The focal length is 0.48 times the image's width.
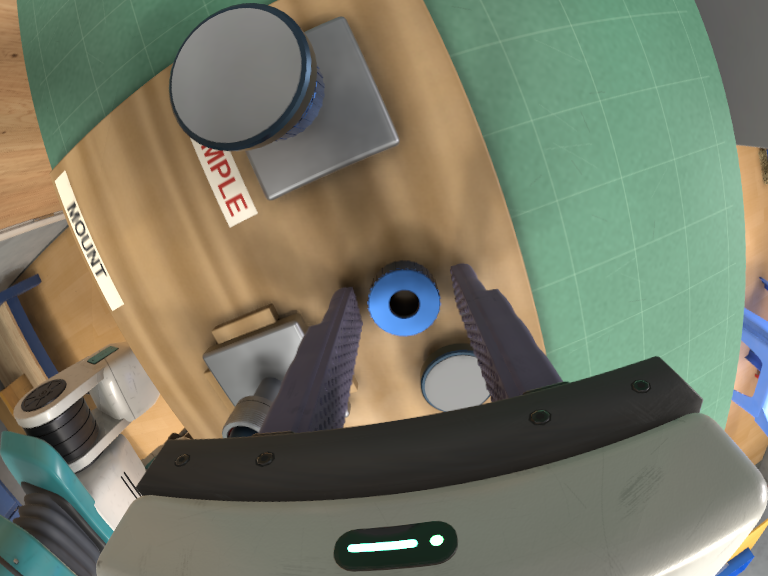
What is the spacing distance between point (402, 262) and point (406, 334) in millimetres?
39

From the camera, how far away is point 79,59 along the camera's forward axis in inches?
6.68

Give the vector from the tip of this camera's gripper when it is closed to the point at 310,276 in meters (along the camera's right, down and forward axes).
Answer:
(-0.054, -0.011, 0.002)

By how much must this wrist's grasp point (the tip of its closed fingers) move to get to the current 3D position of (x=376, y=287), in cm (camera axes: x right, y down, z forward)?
(-1.6, -0.5, -1.6)

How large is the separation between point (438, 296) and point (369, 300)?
36 mm

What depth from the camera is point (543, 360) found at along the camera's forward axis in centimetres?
10.0

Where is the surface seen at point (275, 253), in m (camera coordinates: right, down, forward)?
(-0.062, -0.020, 0.206)

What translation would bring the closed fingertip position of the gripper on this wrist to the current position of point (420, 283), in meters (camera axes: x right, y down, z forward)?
(0.007, -0.007, -0.017)

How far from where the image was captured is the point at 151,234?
204mm

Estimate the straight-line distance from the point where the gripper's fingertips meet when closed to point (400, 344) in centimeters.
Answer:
3.4

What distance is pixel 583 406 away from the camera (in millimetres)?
65

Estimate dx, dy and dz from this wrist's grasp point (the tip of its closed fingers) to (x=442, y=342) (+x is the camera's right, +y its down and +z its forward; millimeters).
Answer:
(24, 29, 14)

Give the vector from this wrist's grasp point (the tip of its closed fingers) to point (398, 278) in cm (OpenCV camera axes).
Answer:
(-0.4, -0.9, -1.8)

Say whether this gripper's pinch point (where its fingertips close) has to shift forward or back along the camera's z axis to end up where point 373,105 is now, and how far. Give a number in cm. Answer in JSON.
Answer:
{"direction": "back", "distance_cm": 4.4}

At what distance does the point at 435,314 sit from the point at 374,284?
0.04 m

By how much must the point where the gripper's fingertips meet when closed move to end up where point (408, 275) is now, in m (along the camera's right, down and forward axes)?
(0.001, -0.011, -0.019)

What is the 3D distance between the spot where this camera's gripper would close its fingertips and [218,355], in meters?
0.12

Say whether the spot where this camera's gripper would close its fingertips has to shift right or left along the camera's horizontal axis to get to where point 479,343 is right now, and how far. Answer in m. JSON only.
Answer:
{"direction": "right", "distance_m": 0.023}

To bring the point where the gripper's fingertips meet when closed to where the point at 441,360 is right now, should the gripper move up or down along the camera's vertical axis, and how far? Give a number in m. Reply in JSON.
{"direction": "down", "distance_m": 0.037}

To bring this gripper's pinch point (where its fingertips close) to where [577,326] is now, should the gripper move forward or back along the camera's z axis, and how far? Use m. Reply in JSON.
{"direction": "forward", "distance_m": 0.021}
